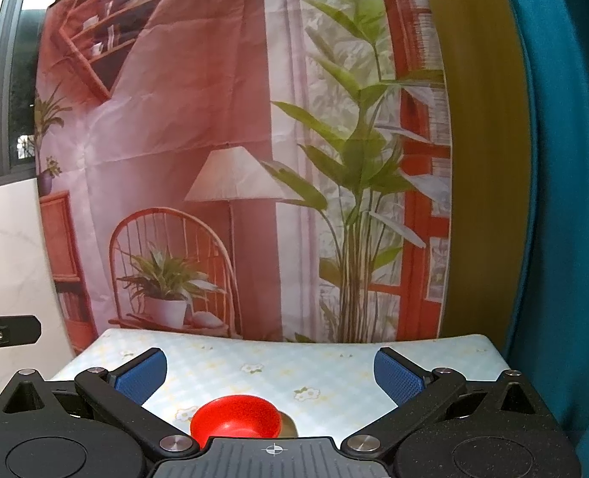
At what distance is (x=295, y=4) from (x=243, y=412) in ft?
2.743

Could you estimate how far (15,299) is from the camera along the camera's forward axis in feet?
2.849

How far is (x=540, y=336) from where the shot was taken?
16.72 inches

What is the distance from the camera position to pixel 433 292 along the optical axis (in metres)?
0.687

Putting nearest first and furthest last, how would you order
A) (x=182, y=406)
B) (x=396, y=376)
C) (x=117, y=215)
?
(x=396, y=376), (x=182, y=406), (x=117, y=215)

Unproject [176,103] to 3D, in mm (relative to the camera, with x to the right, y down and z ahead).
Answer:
(-285, -344, 708)

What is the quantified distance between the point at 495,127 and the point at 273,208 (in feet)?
1.891

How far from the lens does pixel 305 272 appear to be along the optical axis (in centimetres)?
74.3

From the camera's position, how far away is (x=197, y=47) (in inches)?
26.28

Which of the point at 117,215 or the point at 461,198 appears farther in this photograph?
the point at 117,215

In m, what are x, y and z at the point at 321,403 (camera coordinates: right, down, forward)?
(0.050, 0.275, 0.489)

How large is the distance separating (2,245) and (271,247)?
1.033 m

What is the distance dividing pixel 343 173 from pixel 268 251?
250 millimetres

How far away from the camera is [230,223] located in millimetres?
749

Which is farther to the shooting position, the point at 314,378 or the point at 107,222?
the point at 107,222

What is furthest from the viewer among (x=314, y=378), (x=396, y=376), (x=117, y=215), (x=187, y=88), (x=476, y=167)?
(x=117, y=215)

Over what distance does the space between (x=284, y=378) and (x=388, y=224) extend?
38.7 cm

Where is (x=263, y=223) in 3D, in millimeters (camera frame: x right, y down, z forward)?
(-70, -37, 735)

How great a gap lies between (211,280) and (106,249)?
0.358 meters

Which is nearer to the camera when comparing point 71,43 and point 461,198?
point 461,198

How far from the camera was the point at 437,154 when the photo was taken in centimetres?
62.8

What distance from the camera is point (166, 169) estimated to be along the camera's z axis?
75.0 cm

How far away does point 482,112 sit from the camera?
612 mm
